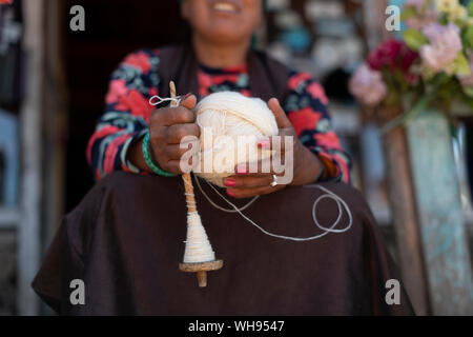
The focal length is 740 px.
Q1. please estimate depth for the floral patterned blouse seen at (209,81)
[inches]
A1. Approx. 54.8 inches

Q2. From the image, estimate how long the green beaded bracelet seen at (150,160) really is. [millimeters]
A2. Approx. 60 millimeters

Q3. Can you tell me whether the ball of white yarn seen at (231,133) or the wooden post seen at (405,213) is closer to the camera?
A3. The ball of white yarn

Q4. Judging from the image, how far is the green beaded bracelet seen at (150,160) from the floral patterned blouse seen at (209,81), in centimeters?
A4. Approx. 38.3 centimeters

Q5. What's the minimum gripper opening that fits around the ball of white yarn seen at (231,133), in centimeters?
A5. Approx. 11.9 centimeters

